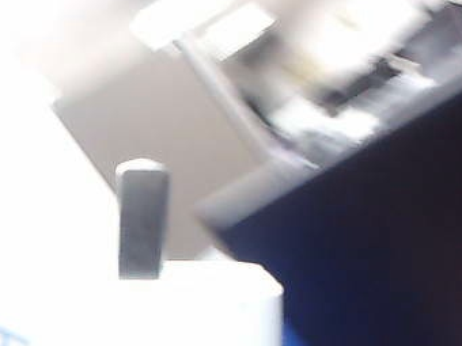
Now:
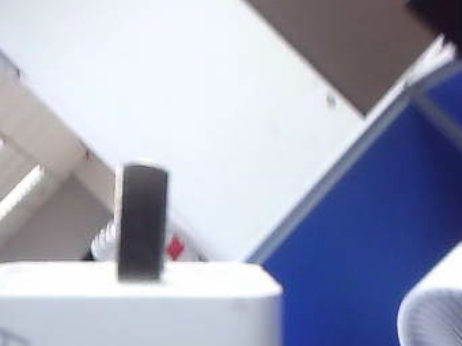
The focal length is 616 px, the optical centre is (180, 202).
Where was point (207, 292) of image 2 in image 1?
moved
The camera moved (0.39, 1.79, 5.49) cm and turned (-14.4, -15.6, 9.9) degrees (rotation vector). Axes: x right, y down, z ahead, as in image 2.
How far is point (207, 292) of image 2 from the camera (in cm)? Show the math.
Same point in image 1: it moved, so can't triangulate
Estimated depth: about 7.8 cm
